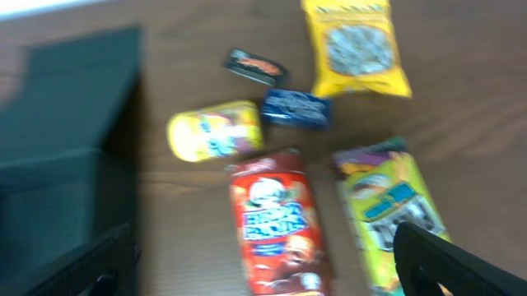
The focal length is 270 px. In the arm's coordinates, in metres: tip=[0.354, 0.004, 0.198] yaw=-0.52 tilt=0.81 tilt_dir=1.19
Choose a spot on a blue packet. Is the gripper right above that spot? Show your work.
Blue packet: pixel (291, 108)
Spot straight below the gripper: (286, 249)
Error right in the picture ≈ 0.010 m
Error up in the picture ≈ 0.156 m
Picture right, in the arm's axes = (cos(yaw), sin(yaw)) = (cos(-0.52), sin(-0.52)) = (0.868, -0.497)
Picture up, in the arm's axes = (-sin(yaw), cos(yaw)) = (0.497, 0.868)
Move = error right * picture right + error up * picture up = 0.010 * (0.868, -0.497) + 0.156 * (0.497, 0.868) = (0.086, 0.130) m
Goal = tip + move = (0.354, 0.004) + (0.086, 0.130) = (0.440, 0.134) m
Distance to move = sqrt(0.086^2 + 0.130^2) = 0.156 m
Lined up (within 0.02 m)? 0.156 >= 0.02, so no
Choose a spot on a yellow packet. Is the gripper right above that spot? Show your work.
Yellow packet: pixel (350, 24)
Spot straight below the gripper: (286, 249)
Error right in the picture ≈ 0.088 m
Error up in the picture ≈ 0.271 m
Picture right, in the arm's axes = (cos(yaw), sin(yaw)) = (cos(-0.52), sin(-0.52)) = (0.868, -0.497)
Picture up, in the arm's axes = (-sin(yaw), cos(yaw)) = (0.497, 0.868)
Move = error right * picture right + error up * picture up = 0.088 * (0.868, -0.497) + 0.271 * (0.497, 0.868) = (0.211, 0.191) m
Goal = tip + move = (0.354, 0.004) + (0.211, 0.191) = (0.565, 0.195) m
Distance to move = sqrt(0.211^2 + 0.191^2) = 0.285 m
Lined up (within 0.02 m)? 0.285 >= 0.02, so no
